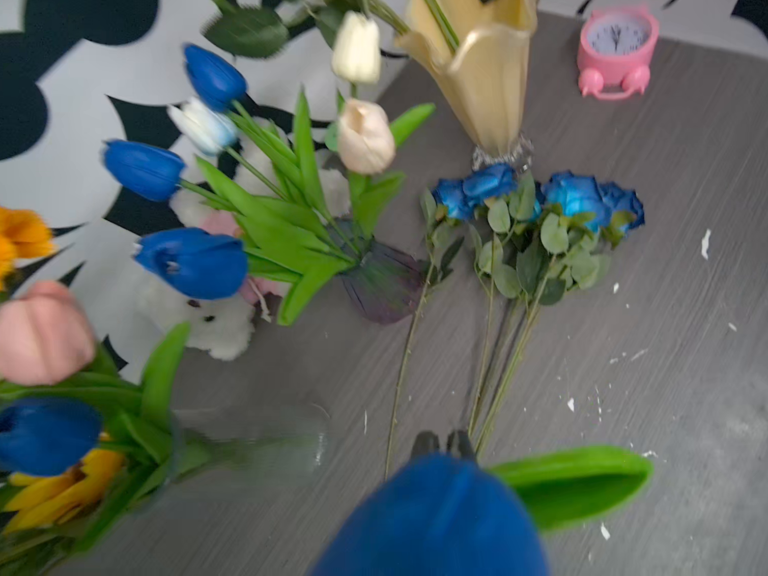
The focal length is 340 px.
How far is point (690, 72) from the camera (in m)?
0.485
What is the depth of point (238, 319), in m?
0.479
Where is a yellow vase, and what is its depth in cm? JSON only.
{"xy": [482, 76], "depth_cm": 32.1}
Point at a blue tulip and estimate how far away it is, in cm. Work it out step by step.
Location: (200, 261)
Edges: (183, 293), (199, 229)
Apparent size = sqrt((199 - 183)^2 + (293 - 229)^2) = 66 px
Physical size ≈ 3.3 cm
Depth = focal length * physical size / apparent size = 340 * 3.3 / 66 = 17.0 cm
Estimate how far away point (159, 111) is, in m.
0.420
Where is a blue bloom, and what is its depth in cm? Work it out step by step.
Location: (146, 167)
Edges: (134, 191), (148, 145)
Apparent size = sqrt((148 - 134)^2 + (191 - 145)^2) = 48 px
Physical size ≈ 3.0 cm
Depth = focal length * physical size / apparent size = 340 * 3.0 / 48 = 21.2 cm
